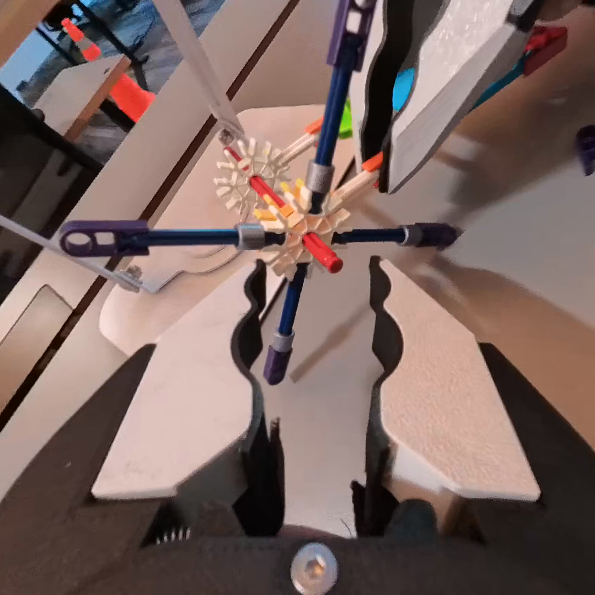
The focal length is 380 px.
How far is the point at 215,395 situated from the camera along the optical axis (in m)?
0.080

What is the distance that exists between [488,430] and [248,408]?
46 millimetres

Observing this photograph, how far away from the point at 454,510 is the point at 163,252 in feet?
0.947

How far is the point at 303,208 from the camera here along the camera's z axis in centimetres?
13.3

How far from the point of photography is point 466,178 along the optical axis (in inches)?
7.70

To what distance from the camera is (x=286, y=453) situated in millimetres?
181

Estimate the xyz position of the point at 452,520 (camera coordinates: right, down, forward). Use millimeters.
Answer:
(26, 37, 62)

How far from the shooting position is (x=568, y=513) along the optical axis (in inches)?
2.21

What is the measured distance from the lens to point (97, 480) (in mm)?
65

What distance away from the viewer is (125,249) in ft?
0.370

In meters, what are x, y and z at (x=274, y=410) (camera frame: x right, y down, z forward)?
(-0.011, 0.058, 0.196)

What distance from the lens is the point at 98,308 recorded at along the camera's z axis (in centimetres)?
33.7

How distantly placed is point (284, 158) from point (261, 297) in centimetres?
8.8

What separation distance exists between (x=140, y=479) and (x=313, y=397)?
0.422 feet

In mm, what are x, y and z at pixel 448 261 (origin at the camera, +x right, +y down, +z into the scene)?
(72, -17, 180)

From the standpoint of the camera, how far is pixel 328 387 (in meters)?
0.185

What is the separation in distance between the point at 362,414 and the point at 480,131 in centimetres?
16.2
